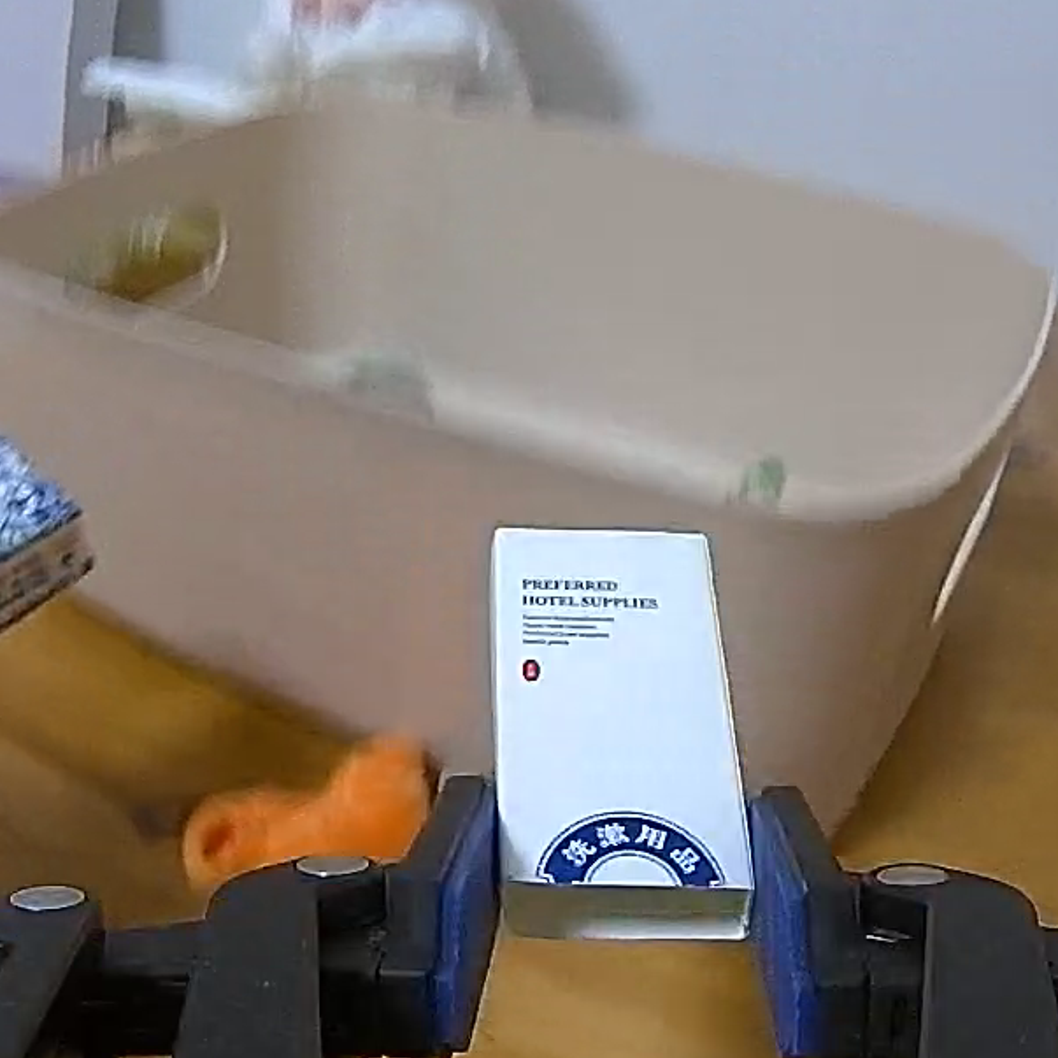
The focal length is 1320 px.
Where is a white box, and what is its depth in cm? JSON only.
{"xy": [620, 734], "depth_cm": 14.9}
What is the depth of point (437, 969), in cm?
9.5
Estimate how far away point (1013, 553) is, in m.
0.465
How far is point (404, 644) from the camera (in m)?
0.311
